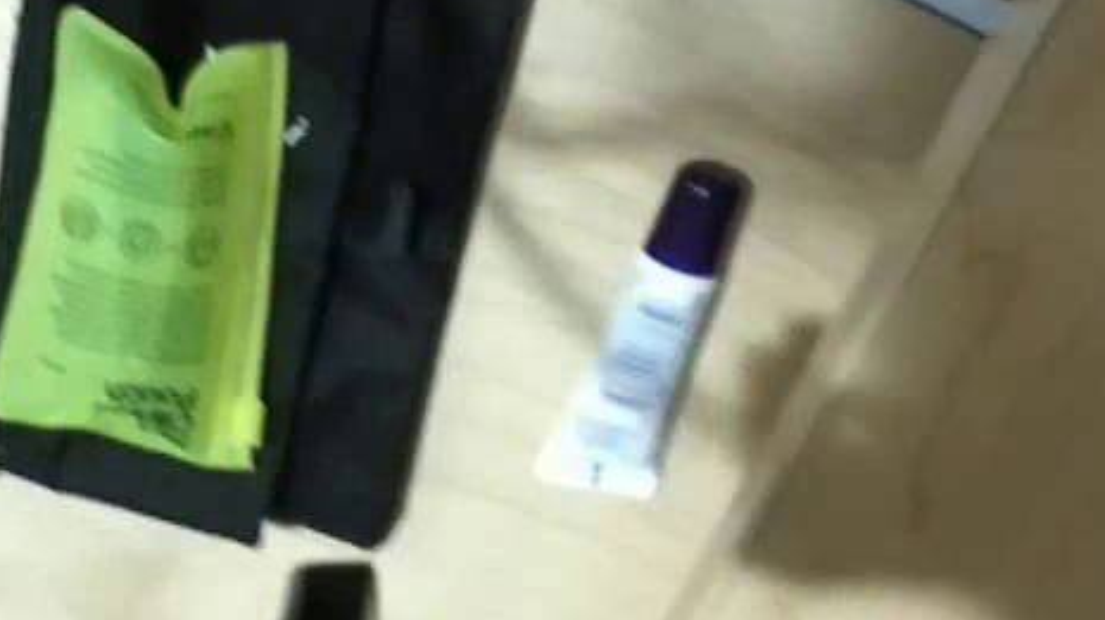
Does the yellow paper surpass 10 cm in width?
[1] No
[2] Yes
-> 1
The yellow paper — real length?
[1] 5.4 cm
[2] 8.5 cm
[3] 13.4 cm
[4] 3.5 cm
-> 2
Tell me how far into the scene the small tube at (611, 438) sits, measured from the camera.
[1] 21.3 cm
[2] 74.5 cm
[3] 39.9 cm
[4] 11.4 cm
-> 3
